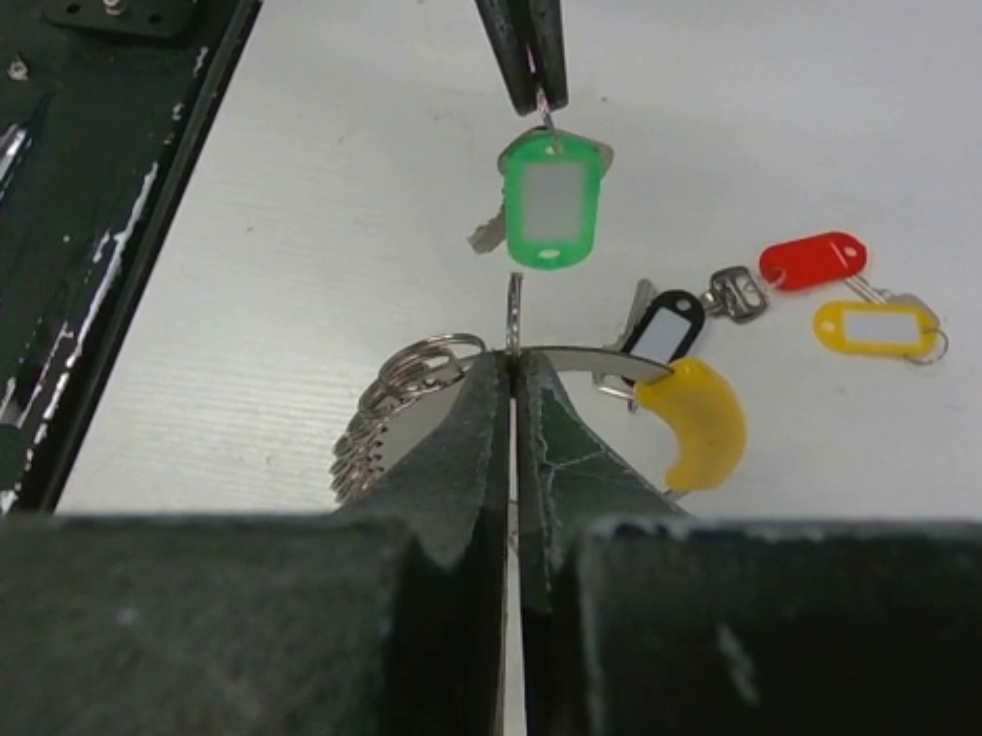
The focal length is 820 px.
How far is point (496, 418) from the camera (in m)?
0.108
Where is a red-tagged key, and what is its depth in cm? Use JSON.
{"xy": [827, 256], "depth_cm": 34.3}
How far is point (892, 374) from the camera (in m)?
0.322
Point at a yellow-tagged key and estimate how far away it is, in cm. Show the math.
Location: (850, 326)
Opposite edges: (814, 326), (938, 331)
Size in the image = √((938 − 814)² + (331 − 326)²) = 124 px
Physical size ≈ 4.9 cm
Depth = focal length × physical size ÷ size in the image = 820 × 4.9 ÷ 124 = 32.4 cm
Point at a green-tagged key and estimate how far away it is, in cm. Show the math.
Location: (552, 168)
Opposite edges: (504, 199), (599, 199)
Size in the image = 599 − 504 = 95 px
Physical size ≈ 2.2 cm
Depth = focal length × physical size ÷ size in the image = 820 × 2.2 ÷ 95 = 19.0 cm
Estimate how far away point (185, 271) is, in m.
0.333
